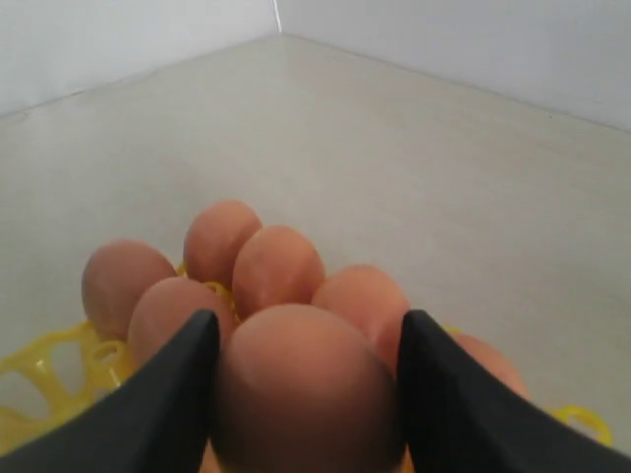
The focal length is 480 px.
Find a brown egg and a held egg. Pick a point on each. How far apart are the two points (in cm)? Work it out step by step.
Brown egg: pixel (301, 390), depth ≈ 9.2 cm
Held egg: pixel (276, 265), depth ≈ 19.9 cm
Difference across the image ≈ 1.8 cm
Depth difference = 19.9 − 9.2 = 10.7 cm
Straight-line distance = √(difference across the image² + depth difference²) = √(1.8² + 10.7²) = 10.9 cm
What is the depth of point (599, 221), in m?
0.298
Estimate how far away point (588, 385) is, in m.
0.212
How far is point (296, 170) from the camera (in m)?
0.410
